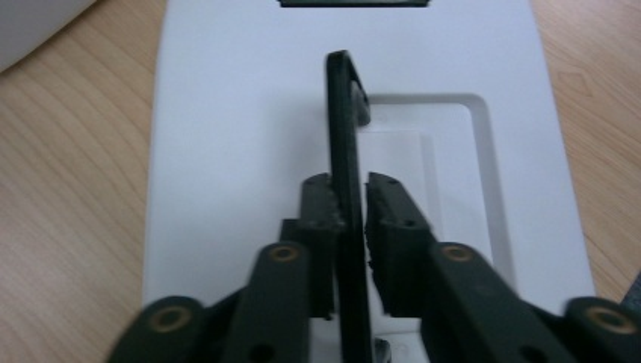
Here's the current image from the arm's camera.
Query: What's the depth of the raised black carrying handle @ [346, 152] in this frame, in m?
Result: The camera is 0.09 m from the raised black carrying handle @ [346, 152].
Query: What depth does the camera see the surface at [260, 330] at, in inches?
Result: The depth is 2 in.
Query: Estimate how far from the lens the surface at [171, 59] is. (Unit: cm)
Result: I'd say 14 cm.
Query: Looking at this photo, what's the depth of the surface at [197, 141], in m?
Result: It's roughly 0.13 m from the lens.
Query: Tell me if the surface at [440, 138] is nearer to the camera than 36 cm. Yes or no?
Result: Yes.
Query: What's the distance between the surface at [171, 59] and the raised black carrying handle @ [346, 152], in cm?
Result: I'd say 10 cm.
